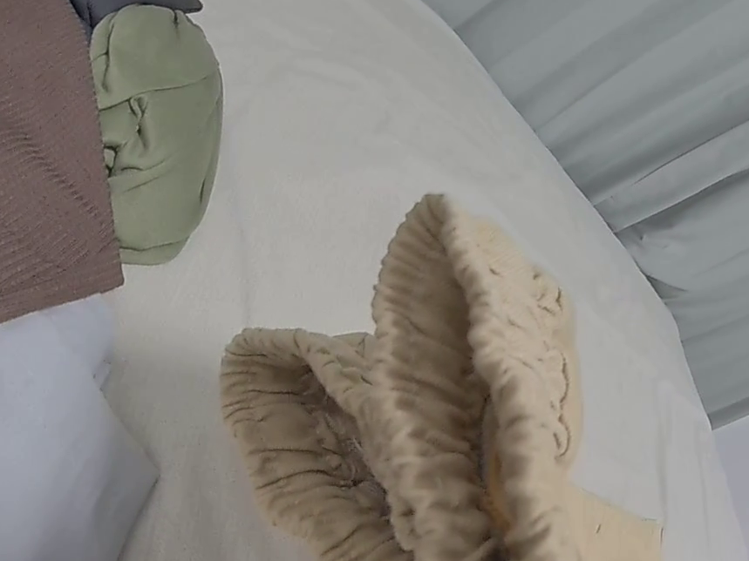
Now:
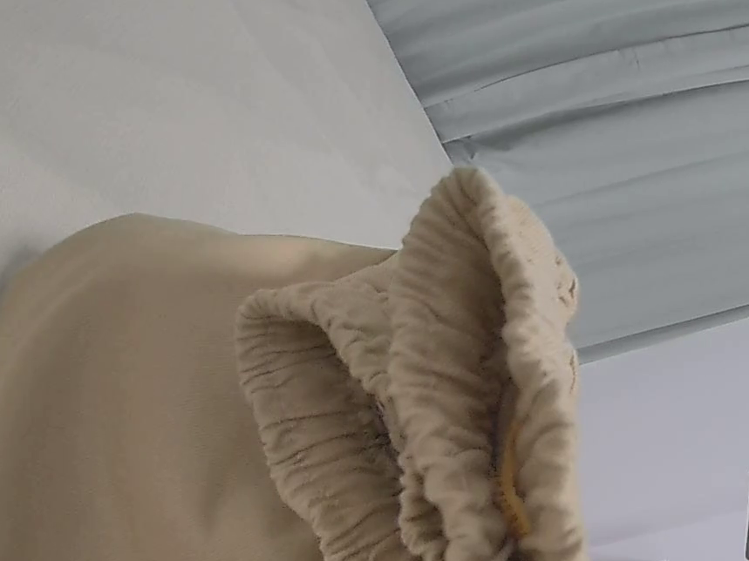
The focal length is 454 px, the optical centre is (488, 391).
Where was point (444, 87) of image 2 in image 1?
[608, 184]
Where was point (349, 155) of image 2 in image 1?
[583, 294]
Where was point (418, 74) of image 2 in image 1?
[582, 176]
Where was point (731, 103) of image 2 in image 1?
out of view
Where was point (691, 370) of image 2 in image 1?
out of view
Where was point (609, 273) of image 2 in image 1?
out of view
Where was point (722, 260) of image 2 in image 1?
out of view
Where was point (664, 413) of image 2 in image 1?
out of view
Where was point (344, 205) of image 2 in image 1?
[594, 339]
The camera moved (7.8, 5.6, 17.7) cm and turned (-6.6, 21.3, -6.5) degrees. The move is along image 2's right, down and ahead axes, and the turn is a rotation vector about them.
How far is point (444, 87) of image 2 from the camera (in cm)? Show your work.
In image 1: (608, 184)
Lens distortion: too large to triangulate
Depth by eye ~ 103.8 cm
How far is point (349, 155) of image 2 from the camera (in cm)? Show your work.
In image 1: (583, 294)
Lens distortion: too large to triangulate
Depth by eye ~ 49.0 cm
